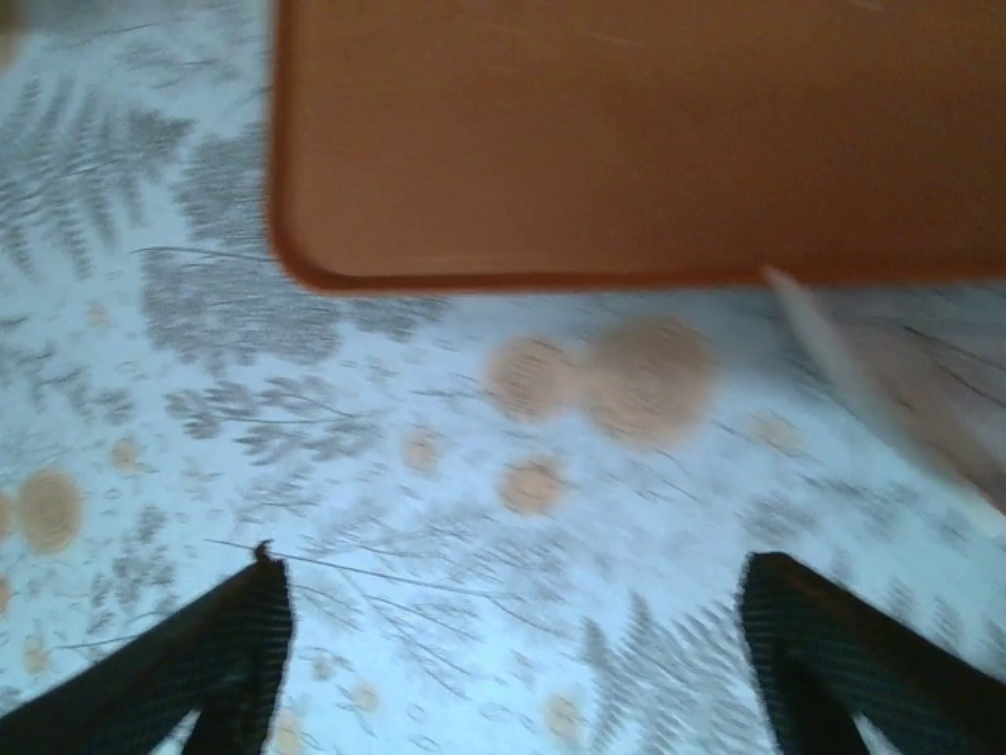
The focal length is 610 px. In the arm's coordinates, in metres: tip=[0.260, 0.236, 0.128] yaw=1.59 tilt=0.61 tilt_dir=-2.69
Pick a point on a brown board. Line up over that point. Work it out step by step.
Brown board: at (466, 145)
Going straight down, the gripper lands at: (615, 500)
Offset right in the image ≈ -0.049 m
Offset up in the image ≈ 0.131 m
Image right, in the arm's axes = (cos(yaw), sin(yaw)) = (cos(1.59), sin(1.59)) = (-0.019, 1.000)
Image up, in the arm's axes = (-sin(yaw), cos(yaw)) = (-1.000, -0.019)
Move = offset right × image right + offset up × image up = -0.049 × (-0.019, 1.000) + 0.131 × (-1.000, -0.019) = (-0.130, -0.051) m
Goal = tip + move = (0.260, 0.236) + (-0.130, -0.051) = (0.130, 0.185) m
Length of the move = √((-0.130)² + (-0.051)²) = 0.140 m
Lined up before the move (within 0.02 m)? 0.140 ≥ 0.02, so no
